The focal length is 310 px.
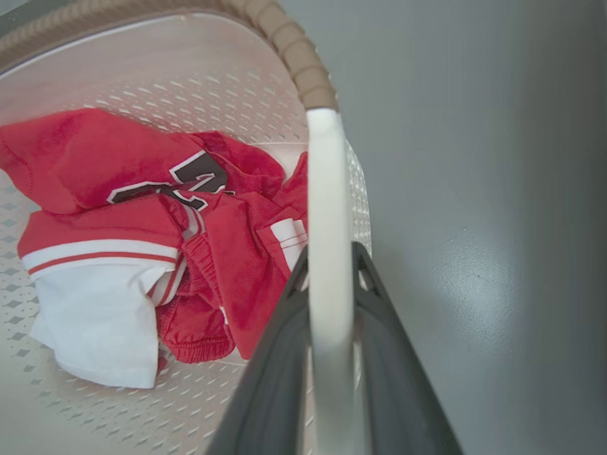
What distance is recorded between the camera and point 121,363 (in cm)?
21.9

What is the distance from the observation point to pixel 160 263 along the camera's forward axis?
221 mm

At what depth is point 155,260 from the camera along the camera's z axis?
22.1cm

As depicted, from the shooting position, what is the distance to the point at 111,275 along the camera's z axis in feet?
0.707

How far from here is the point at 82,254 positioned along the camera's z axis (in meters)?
0.212

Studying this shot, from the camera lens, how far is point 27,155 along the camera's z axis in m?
0.203

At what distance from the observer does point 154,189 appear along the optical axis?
23.0cm

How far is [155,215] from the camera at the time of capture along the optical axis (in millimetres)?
223

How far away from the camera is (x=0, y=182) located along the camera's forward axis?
0.235 m
